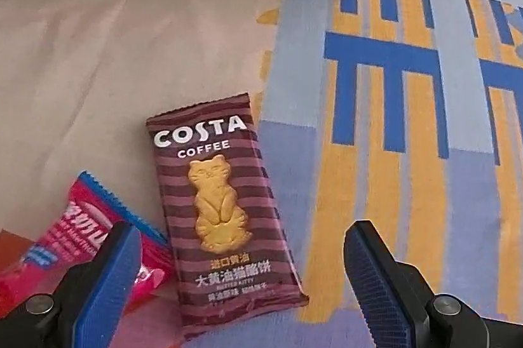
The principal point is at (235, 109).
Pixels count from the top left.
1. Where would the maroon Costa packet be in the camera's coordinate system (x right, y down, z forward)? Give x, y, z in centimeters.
-0.5, 4.3, 13.5
